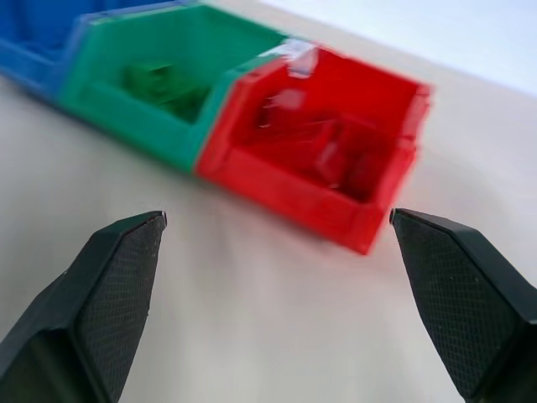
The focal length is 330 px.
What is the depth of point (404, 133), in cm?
21.7
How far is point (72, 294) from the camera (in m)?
0.06
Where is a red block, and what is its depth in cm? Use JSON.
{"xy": [317, 147], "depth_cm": 21.1}
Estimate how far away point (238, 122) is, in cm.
21.7
